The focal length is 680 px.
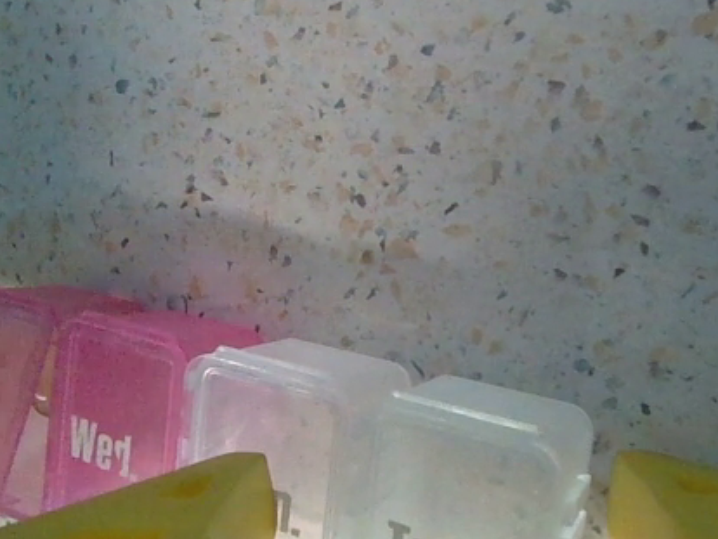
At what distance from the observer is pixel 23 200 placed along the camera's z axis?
0.16 metres

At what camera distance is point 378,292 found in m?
0.11

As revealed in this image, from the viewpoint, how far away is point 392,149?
0.365 feet

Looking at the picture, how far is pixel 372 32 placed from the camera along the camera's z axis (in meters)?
0.11

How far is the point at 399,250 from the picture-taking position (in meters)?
0.11

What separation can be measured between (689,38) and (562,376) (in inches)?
2.03

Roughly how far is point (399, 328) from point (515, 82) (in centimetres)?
4.4

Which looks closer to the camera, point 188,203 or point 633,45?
point 633,45

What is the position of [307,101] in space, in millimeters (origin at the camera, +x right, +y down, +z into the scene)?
(-9, -29, 119)

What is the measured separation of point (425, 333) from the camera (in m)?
0.11

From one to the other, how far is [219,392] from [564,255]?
0.05 metres

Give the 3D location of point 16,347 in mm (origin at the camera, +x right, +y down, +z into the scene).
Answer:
(-58, 13, 123)

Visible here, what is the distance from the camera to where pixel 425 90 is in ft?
0.35

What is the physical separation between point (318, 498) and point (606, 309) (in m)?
0.05

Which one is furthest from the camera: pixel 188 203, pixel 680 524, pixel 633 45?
pixel 188 203

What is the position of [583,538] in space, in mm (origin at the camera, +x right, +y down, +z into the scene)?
(33, 40, 100)

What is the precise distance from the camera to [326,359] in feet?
0.34

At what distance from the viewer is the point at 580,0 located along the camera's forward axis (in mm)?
95

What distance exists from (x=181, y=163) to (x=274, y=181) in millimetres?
22

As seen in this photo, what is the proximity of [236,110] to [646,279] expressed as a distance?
0.08 meters

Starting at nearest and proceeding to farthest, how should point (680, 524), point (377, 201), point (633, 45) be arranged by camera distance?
point (680, 524) < point (633, 45) < point (377, 201)

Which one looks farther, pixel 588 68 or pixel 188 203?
pixel 188 203

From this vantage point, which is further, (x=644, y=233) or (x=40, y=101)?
(x=40, y=101)
